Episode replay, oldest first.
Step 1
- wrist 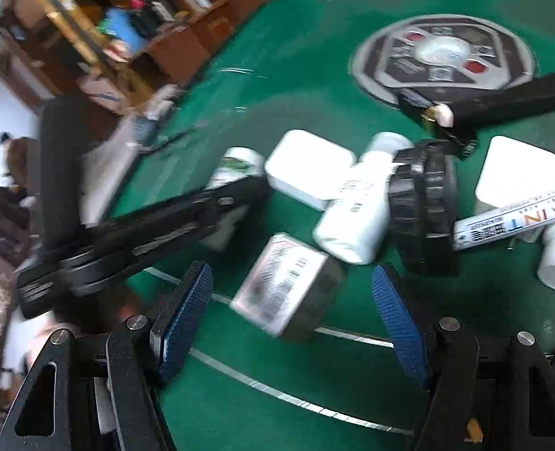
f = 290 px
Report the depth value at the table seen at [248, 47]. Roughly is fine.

41 cm

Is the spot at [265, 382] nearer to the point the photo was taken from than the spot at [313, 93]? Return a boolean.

true

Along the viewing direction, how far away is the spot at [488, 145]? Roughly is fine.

15 cm

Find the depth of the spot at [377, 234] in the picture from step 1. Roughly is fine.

14 cm

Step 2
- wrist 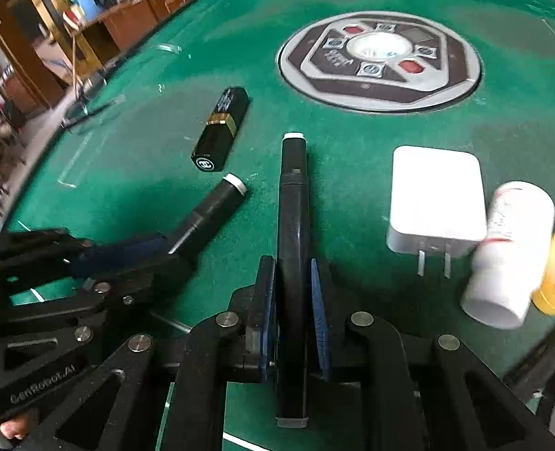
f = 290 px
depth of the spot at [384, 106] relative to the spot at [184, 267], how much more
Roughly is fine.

3 cm

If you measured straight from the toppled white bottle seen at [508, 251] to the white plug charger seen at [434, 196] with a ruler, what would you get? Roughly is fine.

4 cm

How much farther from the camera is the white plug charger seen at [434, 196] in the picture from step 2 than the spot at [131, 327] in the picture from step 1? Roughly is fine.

4 cm

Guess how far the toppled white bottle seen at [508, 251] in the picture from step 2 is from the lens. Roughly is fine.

8 cm

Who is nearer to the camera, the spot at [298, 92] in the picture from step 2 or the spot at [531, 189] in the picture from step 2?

the spot at [531, 189] in the picture from step 2

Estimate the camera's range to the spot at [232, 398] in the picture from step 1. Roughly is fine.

15 cm

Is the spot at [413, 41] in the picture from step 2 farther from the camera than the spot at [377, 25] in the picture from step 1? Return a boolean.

false

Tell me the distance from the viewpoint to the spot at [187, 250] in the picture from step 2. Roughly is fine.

15 cm

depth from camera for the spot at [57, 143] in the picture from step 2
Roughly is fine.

29 cm

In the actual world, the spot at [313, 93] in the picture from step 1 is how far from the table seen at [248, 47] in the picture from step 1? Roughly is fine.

25 cm

